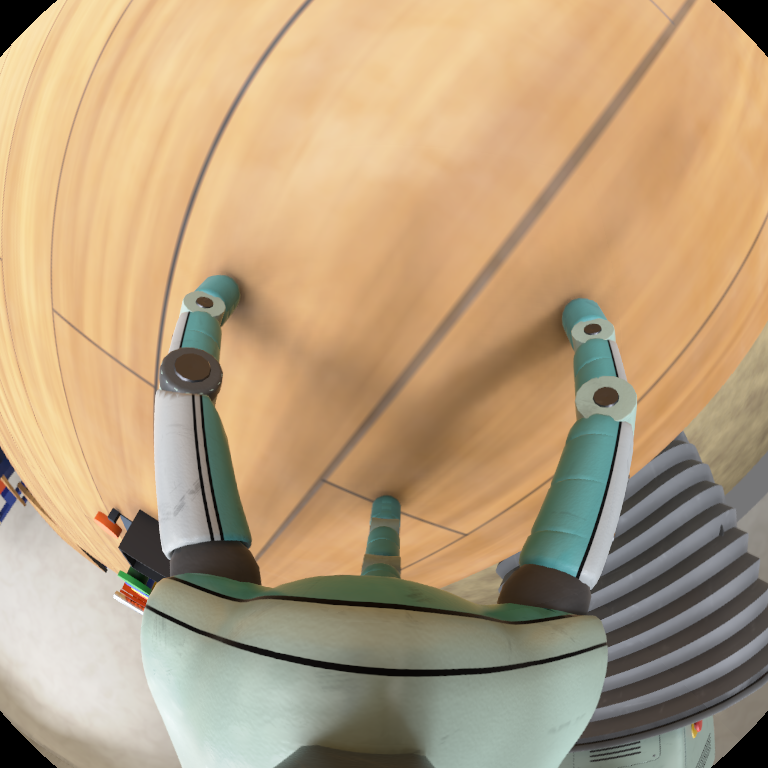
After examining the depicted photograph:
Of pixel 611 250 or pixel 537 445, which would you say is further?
pixel 537 445

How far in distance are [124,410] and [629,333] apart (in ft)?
1.035

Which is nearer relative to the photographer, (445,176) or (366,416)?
(445,176)

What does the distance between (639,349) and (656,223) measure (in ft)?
0.205

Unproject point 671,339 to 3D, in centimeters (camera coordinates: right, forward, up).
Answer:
(15.0, 10.7, 2.3)

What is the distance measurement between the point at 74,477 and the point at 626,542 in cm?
78.0

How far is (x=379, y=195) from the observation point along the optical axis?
0.303 ft

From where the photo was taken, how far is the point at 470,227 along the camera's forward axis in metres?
0.096

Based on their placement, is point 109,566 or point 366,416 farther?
point 109,566

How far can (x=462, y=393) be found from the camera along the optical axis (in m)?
0.136

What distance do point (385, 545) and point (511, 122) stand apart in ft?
0.617

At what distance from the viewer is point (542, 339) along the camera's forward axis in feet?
0.385

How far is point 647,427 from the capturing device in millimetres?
140

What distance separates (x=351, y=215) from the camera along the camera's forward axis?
9.7 cm

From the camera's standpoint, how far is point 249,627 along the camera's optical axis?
0.074 feet

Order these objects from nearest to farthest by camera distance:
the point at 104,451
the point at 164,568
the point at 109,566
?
the point at 104,451 < the point at 164,568 < the point at 109,566

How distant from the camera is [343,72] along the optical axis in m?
0.065

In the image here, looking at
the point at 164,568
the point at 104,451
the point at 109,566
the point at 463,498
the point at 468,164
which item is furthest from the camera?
the point at 109,566

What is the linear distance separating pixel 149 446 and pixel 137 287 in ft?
0.438

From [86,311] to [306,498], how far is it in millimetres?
196

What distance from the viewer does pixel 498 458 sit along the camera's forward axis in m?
0.158

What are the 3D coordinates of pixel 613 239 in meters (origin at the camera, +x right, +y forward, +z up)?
(0.093, 0.089, 0.059)

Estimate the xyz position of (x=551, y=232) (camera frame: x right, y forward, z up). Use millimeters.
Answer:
(63, 93, 57)
